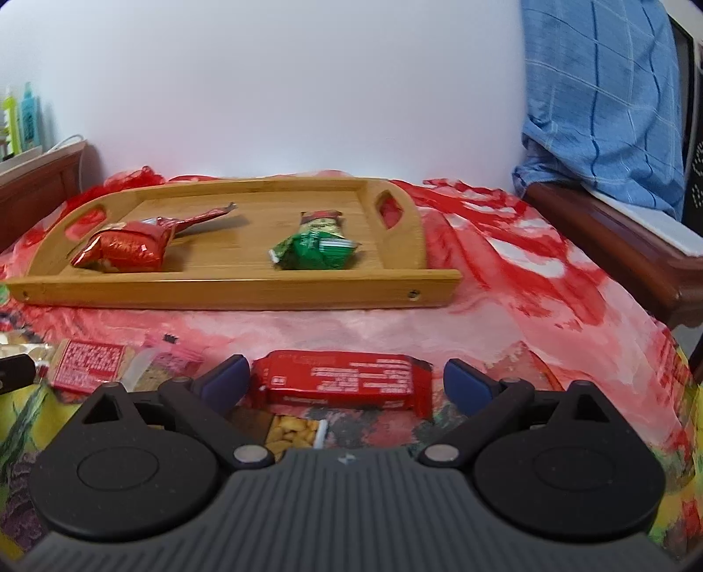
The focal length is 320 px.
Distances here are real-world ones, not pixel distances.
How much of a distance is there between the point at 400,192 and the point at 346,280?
15.4cm

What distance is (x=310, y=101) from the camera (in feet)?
1.785

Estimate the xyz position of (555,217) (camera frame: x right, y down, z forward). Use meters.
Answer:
(0.333, -0.100, 0.445)

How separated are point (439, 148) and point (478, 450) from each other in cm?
62.2

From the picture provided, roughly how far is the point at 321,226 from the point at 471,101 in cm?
46.8

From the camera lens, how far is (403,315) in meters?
0.208

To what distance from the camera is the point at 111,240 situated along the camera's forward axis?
19.9 centimetres

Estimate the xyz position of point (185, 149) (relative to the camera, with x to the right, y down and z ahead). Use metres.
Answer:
(-0.334, -0.269, 0.580)

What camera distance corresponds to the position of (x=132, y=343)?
17.2cm

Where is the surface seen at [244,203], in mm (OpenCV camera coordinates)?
(-121, -90, 366)

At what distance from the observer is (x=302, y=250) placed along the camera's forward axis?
218 millimetres

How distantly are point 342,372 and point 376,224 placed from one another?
184 millimetres

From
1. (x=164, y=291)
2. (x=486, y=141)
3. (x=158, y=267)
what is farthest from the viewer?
(x=486, y=141)

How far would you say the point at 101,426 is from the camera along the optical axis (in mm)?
53

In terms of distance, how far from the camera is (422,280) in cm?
20.1

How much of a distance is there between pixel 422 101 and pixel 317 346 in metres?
0.539

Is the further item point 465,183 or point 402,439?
point 465,183

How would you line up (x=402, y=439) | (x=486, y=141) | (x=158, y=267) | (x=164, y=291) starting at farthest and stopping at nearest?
(x=486, y=141)
(x=158, y=267)
(x=164, y=291)
(x=402, y=439)

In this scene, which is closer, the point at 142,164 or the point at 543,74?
the point at 543,74

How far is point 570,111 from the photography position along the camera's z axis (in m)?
0.453

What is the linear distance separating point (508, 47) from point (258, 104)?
1.658ft

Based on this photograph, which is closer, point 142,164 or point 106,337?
point 106,337

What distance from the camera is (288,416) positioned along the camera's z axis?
137 mm
